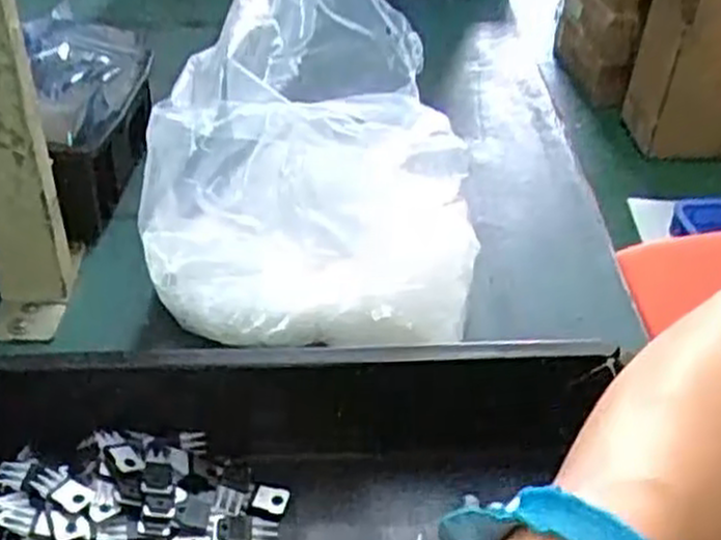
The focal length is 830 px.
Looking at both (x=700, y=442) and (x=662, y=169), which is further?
(x=662, y=169)

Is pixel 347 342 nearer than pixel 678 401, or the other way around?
pixel 678 401

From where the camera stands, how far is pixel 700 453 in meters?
0.30

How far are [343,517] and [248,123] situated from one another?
21.4cm

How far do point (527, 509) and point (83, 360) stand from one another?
25.0 cm

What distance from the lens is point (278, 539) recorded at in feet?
1.41

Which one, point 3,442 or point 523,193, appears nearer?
point 3,442

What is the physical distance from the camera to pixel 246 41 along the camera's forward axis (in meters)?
0.45

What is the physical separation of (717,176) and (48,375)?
7.896ft

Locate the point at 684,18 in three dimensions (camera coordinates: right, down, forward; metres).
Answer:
(0.855, -0.669, 2.293)

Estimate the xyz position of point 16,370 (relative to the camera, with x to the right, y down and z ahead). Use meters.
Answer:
(-0.180, 0.052, 0.421)

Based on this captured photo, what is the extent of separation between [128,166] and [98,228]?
65 millimetres

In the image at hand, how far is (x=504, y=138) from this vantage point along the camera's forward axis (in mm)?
830

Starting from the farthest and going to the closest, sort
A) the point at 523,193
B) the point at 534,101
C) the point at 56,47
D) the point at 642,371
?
the point at 534,101 > the point at 523,193 > the point at 56,47 > the point at 642,371

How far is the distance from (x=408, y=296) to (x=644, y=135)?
7.060ft

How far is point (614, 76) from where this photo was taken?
110.08 inches

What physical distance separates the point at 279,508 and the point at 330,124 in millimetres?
212

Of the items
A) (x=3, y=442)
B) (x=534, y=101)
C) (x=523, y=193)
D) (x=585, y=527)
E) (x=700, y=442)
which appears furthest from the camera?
(x=534, y=101)

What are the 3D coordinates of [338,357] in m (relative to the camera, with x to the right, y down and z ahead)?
(-0.012, 0.046, 0.442)

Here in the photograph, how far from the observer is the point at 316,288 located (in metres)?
0.50

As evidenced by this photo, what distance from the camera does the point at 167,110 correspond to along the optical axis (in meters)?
0.43

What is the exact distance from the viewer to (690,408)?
12.75 inches

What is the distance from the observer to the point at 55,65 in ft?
2.05
